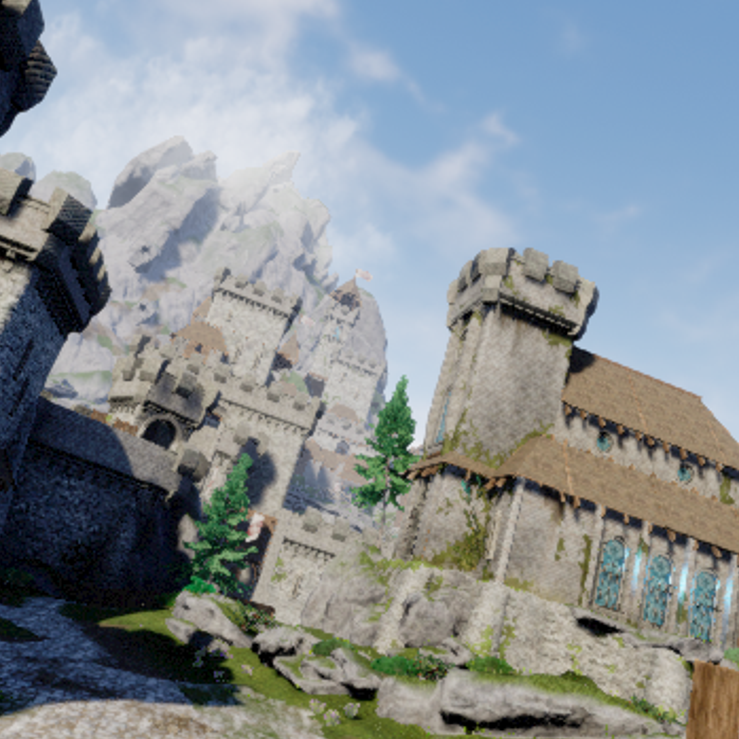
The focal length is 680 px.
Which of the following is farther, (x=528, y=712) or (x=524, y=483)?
(x=524, y=483)

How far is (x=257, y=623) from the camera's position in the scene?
114 feet

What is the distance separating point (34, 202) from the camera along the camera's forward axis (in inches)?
1135

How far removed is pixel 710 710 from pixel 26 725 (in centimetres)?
1447

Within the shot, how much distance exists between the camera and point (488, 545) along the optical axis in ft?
123

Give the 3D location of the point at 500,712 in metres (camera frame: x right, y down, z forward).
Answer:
(4.58, 11.96, 23.98)

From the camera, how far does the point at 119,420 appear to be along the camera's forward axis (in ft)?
162

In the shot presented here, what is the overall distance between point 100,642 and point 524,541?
21.2 metres

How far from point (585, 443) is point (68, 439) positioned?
106 feet

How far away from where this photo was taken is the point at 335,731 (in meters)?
23.6

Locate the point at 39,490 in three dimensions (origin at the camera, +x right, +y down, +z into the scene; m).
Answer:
(-20.50, 7.46, 41.97)

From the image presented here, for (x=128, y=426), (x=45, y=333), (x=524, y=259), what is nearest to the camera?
(x=45, y=333)

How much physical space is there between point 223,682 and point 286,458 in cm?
4624

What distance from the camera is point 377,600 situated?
1566 inches

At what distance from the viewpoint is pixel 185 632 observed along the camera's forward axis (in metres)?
33.2

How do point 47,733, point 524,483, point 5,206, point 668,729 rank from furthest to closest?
point 524,483 > point 5,206 > point 668,729 > point 47,733

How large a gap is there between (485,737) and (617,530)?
57.1 ft

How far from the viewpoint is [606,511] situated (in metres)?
38.2

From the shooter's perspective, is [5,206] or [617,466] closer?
[5,206]

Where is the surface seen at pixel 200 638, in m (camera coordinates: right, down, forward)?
(-8.09, 12.80, 32.50)

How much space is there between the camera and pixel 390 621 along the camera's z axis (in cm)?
3552

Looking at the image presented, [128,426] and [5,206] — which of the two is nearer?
[5,206]

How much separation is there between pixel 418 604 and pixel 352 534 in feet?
105
